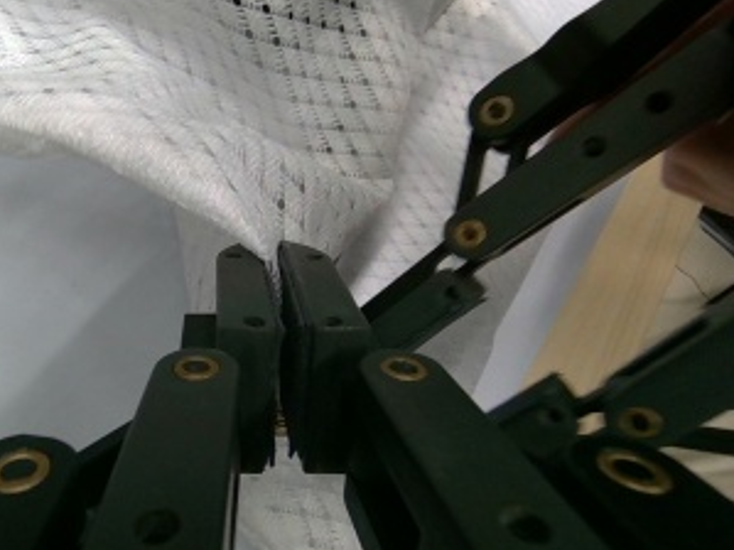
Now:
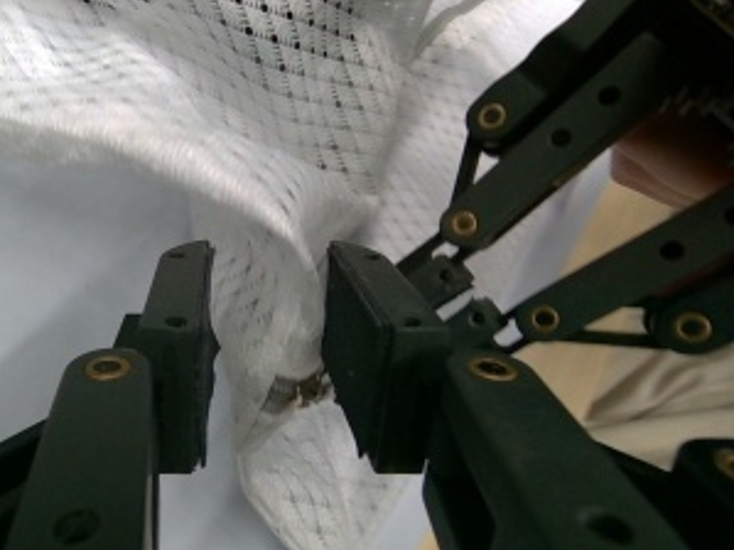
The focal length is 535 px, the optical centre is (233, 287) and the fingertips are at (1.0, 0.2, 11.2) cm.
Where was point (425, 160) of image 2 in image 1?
[441, 140]
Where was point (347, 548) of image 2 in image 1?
out of view
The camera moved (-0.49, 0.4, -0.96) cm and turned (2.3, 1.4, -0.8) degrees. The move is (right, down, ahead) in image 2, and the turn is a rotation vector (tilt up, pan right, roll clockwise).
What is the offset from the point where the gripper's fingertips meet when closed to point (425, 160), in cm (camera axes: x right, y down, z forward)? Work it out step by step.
In image 1: (441, 140)
Lens distortion: small
With the camera's turn undone = (441, 140) rotated by (-2.3, -1.4, 0.8) degrees = (426, 167)
Parallax in y = 167 - 160 = 7 px, too small to triangulate
Estimated depth ≈ 18.8 cm
Right of the camera = (x - centre x) × depth / focal length = (425 - 233) × 18.8 / 535 = 6.7 cm
Down from the camera = (y - centre y) × depth / focal length = (160 - 287) × 18.8 / 535 = -4.5 cm
Offset = (right, down, depth) - fingertips = (6.7, -4.5, 18.8) - (1.0, 0.2, 11.2) = (5.7, -4.7, 7.6) cm
Would the fingertips close on that exact spot? no
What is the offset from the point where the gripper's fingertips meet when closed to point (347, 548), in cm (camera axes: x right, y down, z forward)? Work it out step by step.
In image 1: out of view, so can't triangulate
Estimated depth ≈ 13.5 cm
Right of the camera = (x - centre x) × depth / focal length = (347 - 233) × 13.5 / 535 = 2.9 cm
Down from the camera = (y - centre y) × depth / focal length = (548 - 287) × 13.5 / 535 = 6.6 cm
Offset = (right, down, depth) - fingertips = (2.9, 6.6, 13.5) - (1.0, 0.2, 11.2) = (1.9, 6.4, 2.3) cm
Would the fingertips close on that exact spot? no
